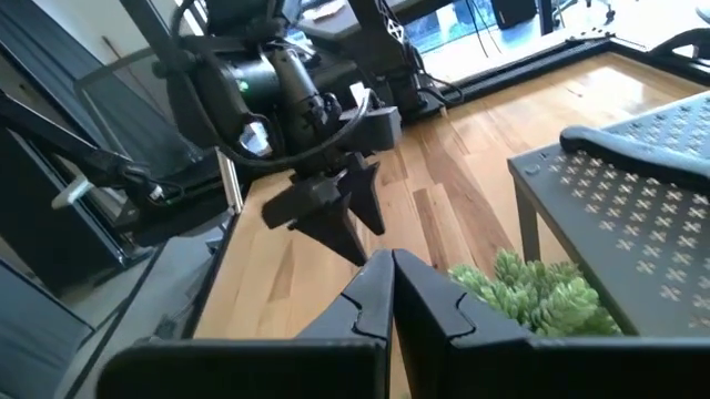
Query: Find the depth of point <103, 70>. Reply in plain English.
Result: Seen from the camera, point <103, 70> lies at a depth of 64.5 in.
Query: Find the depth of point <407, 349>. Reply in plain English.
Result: Seen from the camera, point <407, 349> lies at a depth of 3.4 in.
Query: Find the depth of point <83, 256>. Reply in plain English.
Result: Seen from the camera, point <83, 256> lies at a depth of 94.5 in.
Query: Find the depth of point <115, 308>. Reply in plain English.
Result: Seen from the camera, point <115, 308> lies at a depth of 85.2 in.
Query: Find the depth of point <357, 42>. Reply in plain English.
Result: Seen from the camera, point <357, 42> lies at a depth of 37.0 in.
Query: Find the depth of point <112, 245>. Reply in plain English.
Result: Seen from the camera, point <112, 245> lies at a depth of 98.5 in.
